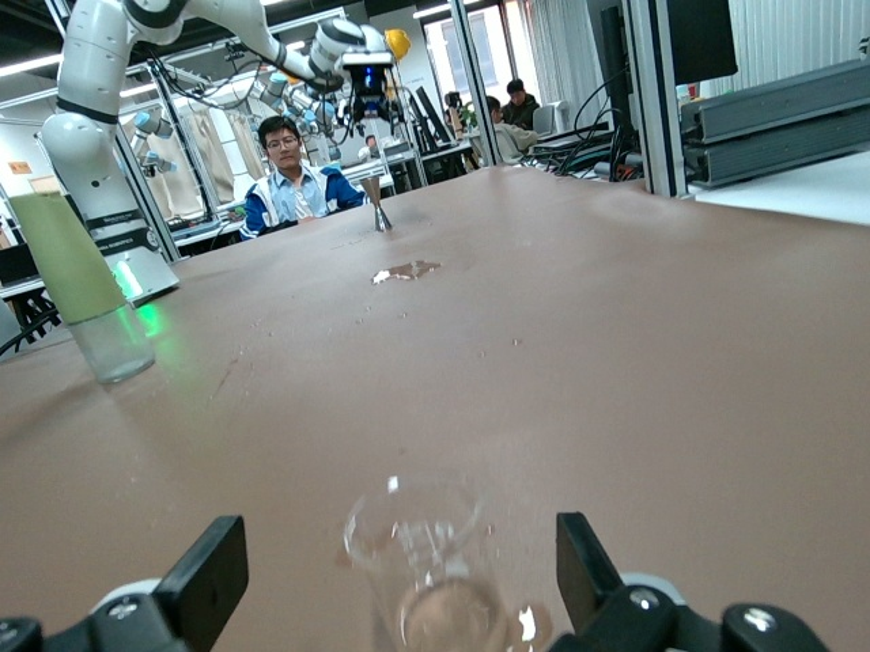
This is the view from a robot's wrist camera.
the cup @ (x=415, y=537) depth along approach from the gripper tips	9.4 centimeters
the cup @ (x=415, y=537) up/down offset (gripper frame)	down 5.7 centimeters
